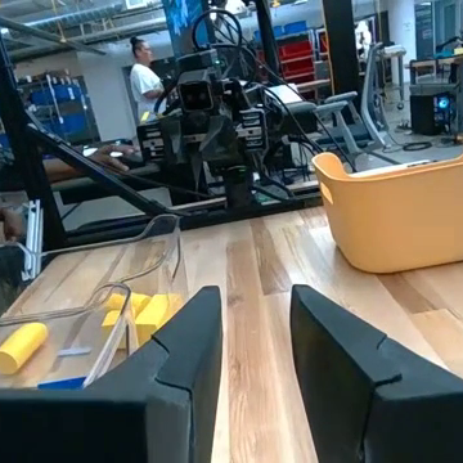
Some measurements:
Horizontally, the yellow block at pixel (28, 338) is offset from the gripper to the left.
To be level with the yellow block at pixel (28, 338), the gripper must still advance 28 centimetres.
